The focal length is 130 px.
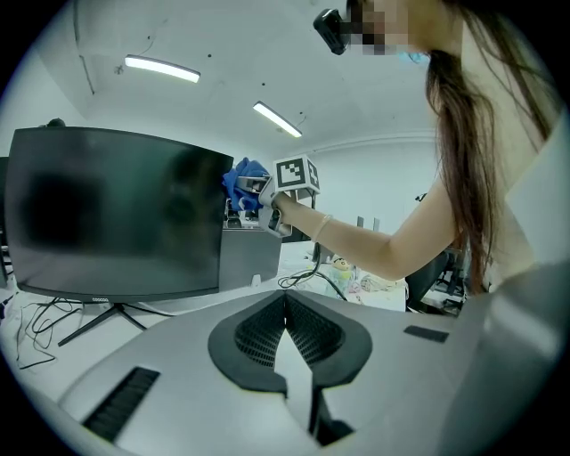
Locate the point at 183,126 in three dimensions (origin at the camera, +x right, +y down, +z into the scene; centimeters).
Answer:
(-209.9, -212.7, 208.1)

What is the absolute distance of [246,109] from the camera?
2.340 m

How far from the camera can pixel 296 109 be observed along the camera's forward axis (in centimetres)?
232.3

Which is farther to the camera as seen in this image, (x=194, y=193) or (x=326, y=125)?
(x=326, y=125)

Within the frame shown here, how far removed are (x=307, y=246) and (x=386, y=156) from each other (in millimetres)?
2560

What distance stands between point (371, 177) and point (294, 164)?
2946 millimetres

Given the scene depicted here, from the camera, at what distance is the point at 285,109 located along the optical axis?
7.694 feet

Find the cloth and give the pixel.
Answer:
[252, 167]

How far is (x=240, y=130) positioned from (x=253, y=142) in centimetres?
47.8

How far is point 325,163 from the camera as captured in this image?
306.5 cm

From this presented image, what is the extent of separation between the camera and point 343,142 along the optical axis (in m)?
2.506

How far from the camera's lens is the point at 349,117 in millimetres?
2212

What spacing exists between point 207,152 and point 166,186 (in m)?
0.111

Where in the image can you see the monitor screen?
(116, 213)

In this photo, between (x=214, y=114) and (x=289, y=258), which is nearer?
(x=289, y=258)

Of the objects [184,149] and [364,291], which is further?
[364,291]

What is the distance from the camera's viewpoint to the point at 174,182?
221 mm

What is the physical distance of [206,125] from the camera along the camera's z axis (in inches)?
93.73

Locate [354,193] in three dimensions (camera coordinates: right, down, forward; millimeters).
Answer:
(1541, -687, 2635)
